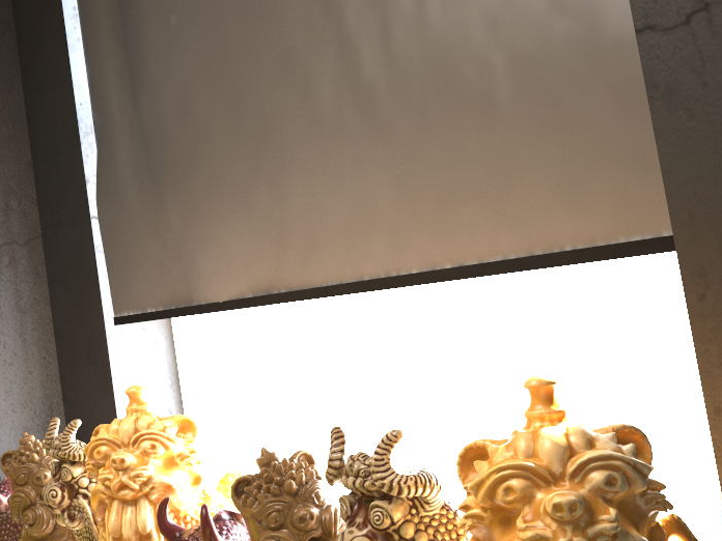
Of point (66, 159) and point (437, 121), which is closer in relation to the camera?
point (437, 121)

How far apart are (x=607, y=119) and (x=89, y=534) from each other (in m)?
1.53

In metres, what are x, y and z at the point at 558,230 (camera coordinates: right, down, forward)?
(0.40, -0.08, 1.89)

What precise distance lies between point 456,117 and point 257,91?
0.73m

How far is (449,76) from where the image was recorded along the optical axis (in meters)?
2.04

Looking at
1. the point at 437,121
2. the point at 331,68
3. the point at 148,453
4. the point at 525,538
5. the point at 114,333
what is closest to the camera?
the point at 525,538

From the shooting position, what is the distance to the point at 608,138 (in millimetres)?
1784

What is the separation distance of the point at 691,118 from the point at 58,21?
8.64 feet

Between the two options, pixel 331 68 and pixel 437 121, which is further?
pixel 331 68

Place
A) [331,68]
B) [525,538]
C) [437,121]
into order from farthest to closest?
[331,68] > [437,121] > [525,538]

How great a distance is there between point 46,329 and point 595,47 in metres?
2.60

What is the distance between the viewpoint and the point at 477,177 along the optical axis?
2021 millimetres

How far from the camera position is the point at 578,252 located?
1.86m

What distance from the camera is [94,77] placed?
10.5ft

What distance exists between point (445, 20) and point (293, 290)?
87 centimetres

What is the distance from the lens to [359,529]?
4.65 ft

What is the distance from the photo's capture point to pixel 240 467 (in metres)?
4.18

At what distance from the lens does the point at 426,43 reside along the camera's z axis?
208 cm

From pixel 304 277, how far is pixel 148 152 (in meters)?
0.83

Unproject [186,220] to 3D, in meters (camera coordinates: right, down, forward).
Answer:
(-0.54, -0.16, 2.82)

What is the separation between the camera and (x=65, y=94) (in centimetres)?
337

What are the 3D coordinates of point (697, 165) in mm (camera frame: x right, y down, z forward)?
(516, -163, 1442)
